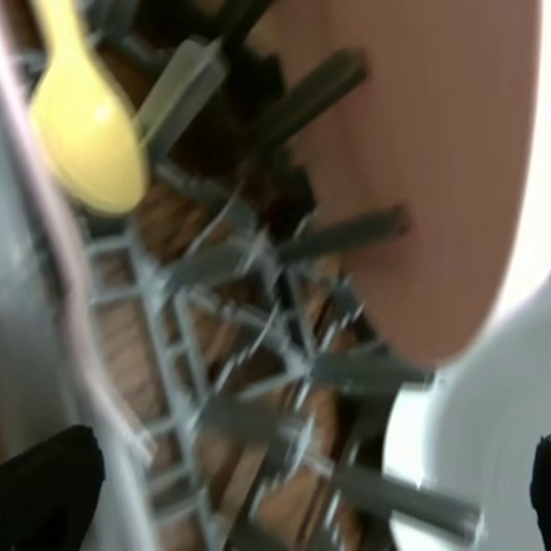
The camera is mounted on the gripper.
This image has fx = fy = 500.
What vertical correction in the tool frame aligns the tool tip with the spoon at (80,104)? Up: 52 millimeters
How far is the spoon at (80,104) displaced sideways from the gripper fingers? Left: 75 millimeters
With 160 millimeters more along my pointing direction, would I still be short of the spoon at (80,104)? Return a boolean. False
